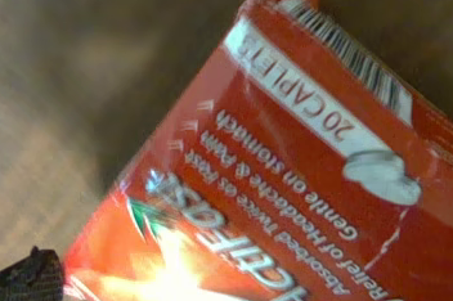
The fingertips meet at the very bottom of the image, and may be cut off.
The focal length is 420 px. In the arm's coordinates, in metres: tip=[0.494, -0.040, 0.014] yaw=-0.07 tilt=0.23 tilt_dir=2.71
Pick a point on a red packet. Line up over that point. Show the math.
Red packet: pixel (314, 233)
Spot straight below the gripper: (254, 286)
Error right in the picture ≈ 0.013 m
Error up in the picture ≈ 0.024 m
Picture right, in the arm's axes = (cos(yaw), sin(yaw)) = (cos(-0.07), sin(-0.07)) = (0.998, -0.070)
Picture up, in the arm's axes = (-sin(yaw), cos(yaw)) = (0.070, 0.998)
Move = error right * picture right + error up * picture up = 0.013 * (0.998, -0.070) + 0.024 * (0.070, 0.998) = (0.015, 0.023) m
Target = tip + move = (0.494, -0.040) + (0.015, 0.023) = (0.509, -0.017) m
Distance to move = sqrt(0.015^2 + 0.023^2) = 0.027 m
Lined up before the move (within 0.02 m)? 0.027 >= 0.02, so no
